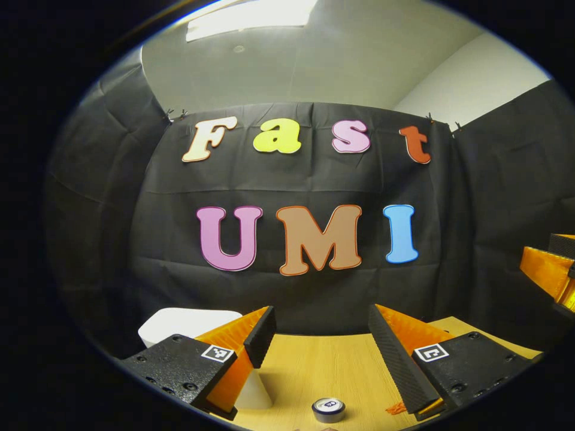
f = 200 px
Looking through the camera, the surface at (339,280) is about 70.8 centimeters away.
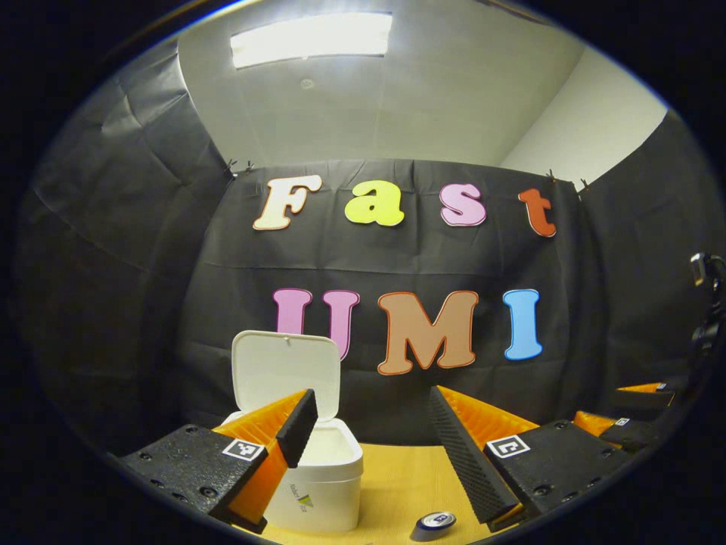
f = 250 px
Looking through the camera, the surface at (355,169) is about 99.8 centimeters away.
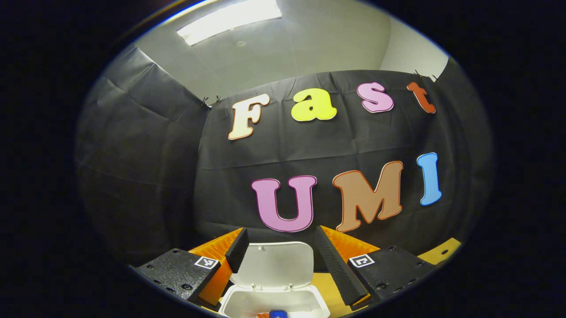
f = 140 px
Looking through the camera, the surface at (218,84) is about 167.1 centimeters away.
